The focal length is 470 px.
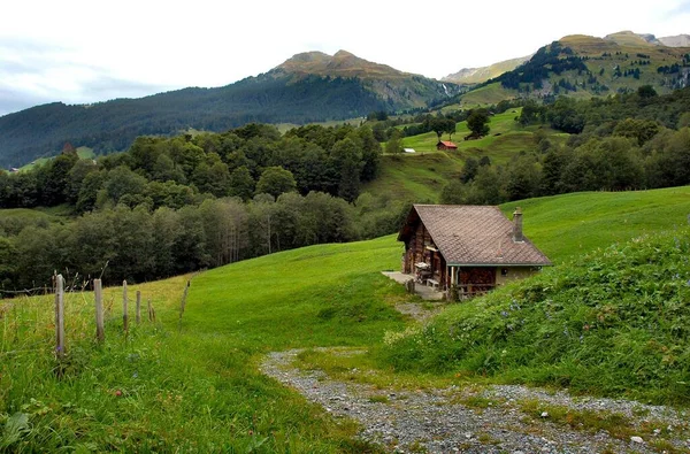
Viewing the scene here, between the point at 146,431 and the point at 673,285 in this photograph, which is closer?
the point at 146,431

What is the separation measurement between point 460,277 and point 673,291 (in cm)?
2219

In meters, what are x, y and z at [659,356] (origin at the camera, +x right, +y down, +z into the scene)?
(6.62, 2.74, 9.85)

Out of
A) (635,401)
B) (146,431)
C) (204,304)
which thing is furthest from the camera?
(204,304)

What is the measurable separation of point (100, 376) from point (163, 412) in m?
1.65

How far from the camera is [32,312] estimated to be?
1034cm

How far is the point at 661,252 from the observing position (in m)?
14.0

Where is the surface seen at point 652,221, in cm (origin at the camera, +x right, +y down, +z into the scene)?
(2975, -56, 4525)

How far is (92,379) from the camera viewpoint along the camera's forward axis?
763 cm

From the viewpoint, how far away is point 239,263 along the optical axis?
7300 cm

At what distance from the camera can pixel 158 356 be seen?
998 centimetres

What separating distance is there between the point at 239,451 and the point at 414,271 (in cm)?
3677

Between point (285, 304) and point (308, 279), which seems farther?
point (308, 279)

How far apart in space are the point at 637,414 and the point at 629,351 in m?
2.34

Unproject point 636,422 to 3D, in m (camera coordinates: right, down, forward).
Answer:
(5.07, 3.40, 8.13)

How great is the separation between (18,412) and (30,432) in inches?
15.3

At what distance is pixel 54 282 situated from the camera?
10.1m

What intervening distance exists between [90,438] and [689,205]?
5666 centimetres

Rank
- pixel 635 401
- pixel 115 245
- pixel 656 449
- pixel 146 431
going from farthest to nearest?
1. pixel 115 245
2. pixel 635 401
3. pixel 656 449
4. pixel 146 431

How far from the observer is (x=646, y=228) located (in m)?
43.6

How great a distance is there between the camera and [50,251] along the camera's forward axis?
7462cm

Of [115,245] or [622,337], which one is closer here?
[622,337]

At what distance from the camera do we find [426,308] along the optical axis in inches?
1233
